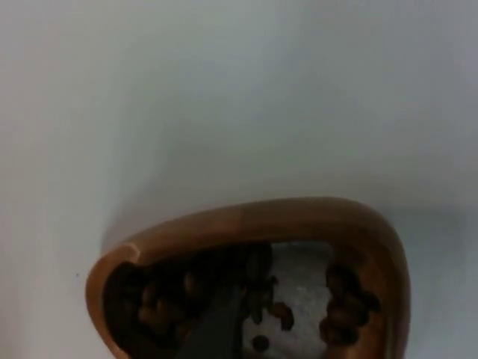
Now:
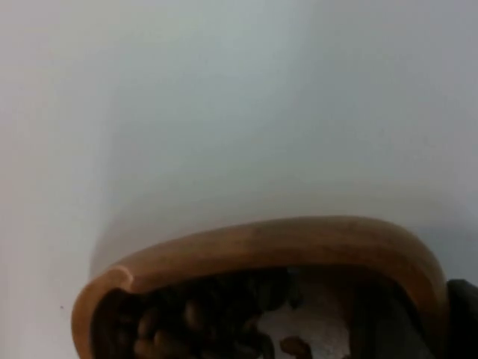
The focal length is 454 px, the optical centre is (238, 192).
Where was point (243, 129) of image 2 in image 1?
[236, 118]
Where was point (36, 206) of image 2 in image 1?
[61, 183]
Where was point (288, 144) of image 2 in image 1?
[274, 131]
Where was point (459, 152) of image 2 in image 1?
[416, 137]
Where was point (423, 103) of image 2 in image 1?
[385, 96]
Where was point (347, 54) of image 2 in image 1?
[323, 56]
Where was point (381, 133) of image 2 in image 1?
[351, 121]
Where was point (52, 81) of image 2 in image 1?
[75, 77]
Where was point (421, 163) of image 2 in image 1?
[385, 146]
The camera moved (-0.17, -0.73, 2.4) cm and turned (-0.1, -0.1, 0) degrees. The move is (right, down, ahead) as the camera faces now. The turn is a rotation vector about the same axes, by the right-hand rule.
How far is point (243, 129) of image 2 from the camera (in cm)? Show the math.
Match in image 1: (236, 118)
Lens distortion: small
Corrected for the turn = (236, 118) rotated by (0.1, 0.1, 0) degrees = (237, 117)
Shift in y = 117 − 129 = -12 px
Pixels from centre = 117 − 192 = -75 px
Depth = (focal length × move down − pixels from centre × move ahead) ÷ shift = (454 × (-0.73) − (-75) × 2.4) ÷ (-12) = (-331.42 − (-180)) ÷ (-12) = -151.42 ÷ (-12) = 12.6 cm
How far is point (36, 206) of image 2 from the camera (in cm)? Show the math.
Match in image 1: (61, 183)
Lens distortion: small
Corrected for the turn = (61, 183) rotated by (0.1, 0.1, 0) degrees = (62, 182)
Shift in x = 62 − 36 = 26 px
Pixels from centre = 62 − 238 = -176 px
Depth = (focal length × move right − pixels from centre × move ahead) ÷ shift = (454 × (-0.17) − (-176) × 2.4) ÷ 26 = (-77.18 − (-422.4)) ÷ 26 = 345.22 ÷ 26 = 13.3 cm
